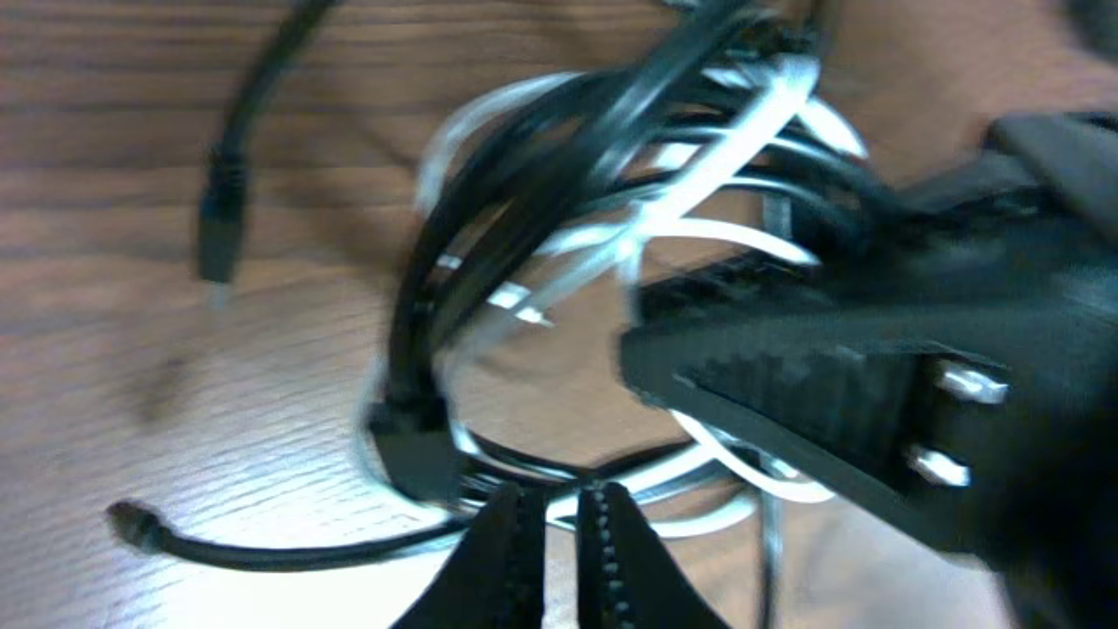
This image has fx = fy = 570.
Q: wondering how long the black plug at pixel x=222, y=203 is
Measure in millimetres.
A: 49 mm
